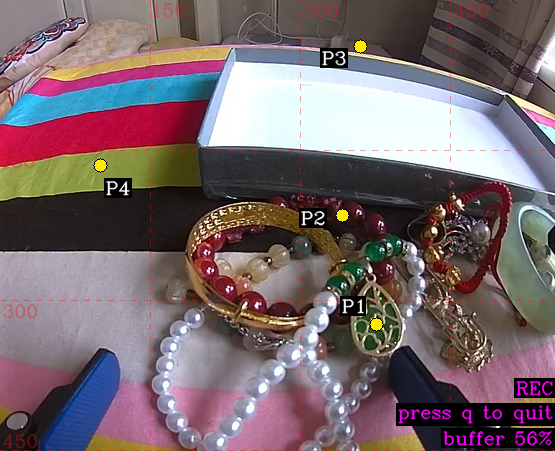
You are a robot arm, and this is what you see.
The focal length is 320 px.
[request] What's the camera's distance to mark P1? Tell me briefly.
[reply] 10.9cm from the camera.
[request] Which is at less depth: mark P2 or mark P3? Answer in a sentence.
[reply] Mark P2 is in front.
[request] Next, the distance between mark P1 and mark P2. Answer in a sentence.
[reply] They're about 5.6cm apart.
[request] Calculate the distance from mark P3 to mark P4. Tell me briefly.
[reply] 94.3cm
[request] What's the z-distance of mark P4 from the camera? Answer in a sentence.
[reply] It's 18.7cm away.
